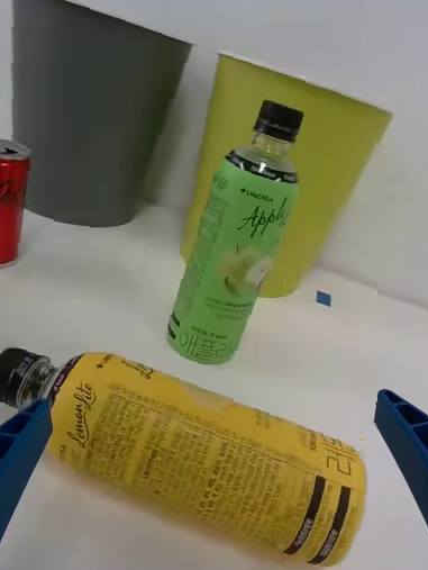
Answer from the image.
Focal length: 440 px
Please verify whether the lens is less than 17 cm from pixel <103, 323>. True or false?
False
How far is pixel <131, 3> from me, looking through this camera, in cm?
57.3 cm
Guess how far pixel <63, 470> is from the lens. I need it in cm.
24.6 cm
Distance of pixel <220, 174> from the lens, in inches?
12.2 in
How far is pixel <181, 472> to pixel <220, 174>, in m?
0.195 m
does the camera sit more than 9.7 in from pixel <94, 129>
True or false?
True
